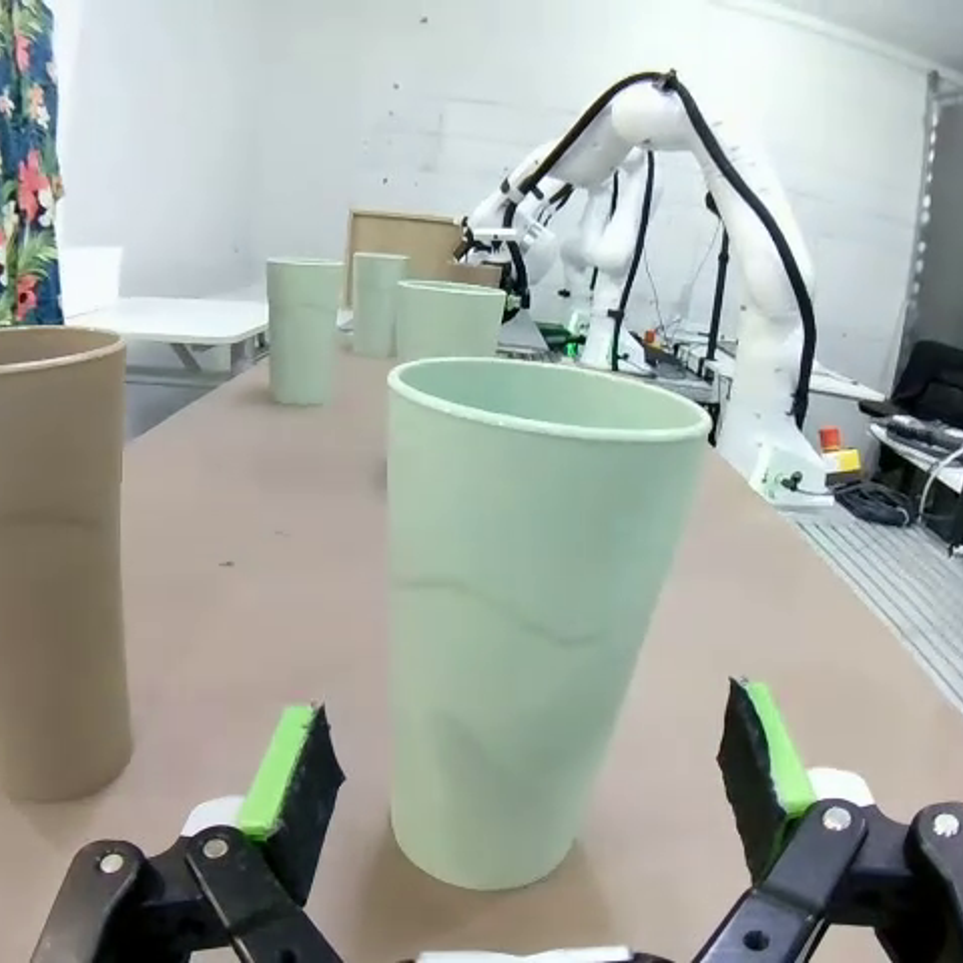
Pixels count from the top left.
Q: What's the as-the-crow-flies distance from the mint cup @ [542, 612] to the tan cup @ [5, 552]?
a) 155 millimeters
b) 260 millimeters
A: a
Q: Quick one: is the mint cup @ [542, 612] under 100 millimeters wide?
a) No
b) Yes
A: b
